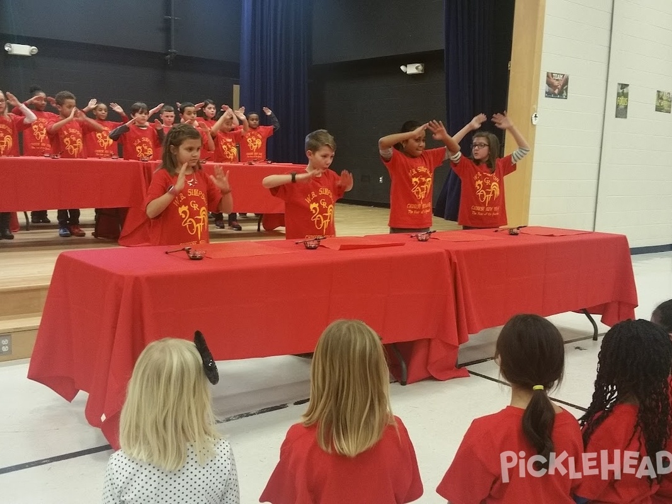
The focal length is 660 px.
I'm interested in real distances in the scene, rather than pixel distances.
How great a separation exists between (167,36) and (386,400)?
10.1 m

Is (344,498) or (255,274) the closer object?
(344,498)

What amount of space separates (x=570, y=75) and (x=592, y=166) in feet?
3.52

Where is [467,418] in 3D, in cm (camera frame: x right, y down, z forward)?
(57, 72, 288)

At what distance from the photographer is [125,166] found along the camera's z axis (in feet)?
18.6

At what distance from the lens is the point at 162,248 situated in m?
2.95

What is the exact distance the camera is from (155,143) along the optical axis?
7258 millimetres

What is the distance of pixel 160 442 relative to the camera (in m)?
1.35

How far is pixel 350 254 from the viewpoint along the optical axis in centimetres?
296

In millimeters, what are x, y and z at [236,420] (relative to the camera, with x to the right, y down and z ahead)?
(-419, 709, 2803)

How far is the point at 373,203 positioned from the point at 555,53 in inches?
205

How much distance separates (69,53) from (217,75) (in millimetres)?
2431

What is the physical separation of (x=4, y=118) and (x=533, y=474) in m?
5.99

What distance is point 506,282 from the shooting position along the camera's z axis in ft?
11.4

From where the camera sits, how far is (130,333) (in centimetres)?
231

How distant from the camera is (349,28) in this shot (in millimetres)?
10935

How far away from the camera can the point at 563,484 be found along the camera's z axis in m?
1.55

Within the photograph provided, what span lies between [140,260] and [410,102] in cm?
845

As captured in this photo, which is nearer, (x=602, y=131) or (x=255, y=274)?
(x=255, y=274)

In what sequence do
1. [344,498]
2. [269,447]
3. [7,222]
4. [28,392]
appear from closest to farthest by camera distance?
[344,498] → [269,447] → [28,392] → [7,222]

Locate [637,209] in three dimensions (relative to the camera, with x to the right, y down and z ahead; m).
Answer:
(3.61, -0.51, 7.89)

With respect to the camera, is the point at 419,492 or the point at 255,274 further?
the point at 255,274

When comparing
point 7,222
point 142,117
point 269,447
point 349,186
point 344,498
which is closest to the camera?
point 344,498
